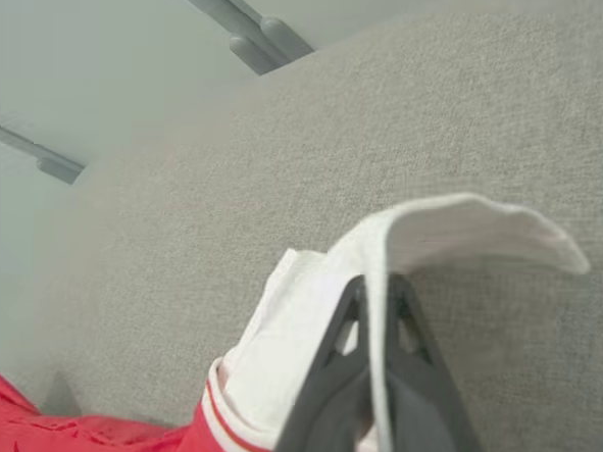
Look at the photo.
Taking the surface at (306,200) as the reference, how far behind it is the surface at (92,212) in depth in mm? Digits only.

213

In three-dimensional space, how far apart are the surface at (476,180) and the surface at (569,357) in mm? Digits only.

67

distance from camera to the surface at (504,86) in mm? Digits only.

174

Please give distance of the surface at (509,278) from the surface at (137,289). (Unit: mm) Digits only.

237

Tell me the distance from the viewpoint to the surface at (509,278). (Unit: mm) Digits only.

141

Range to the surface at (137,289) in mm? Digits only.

315

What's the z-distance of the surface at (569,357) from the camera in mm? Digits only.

120

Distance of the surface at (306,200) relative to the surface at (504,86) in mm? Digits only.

96

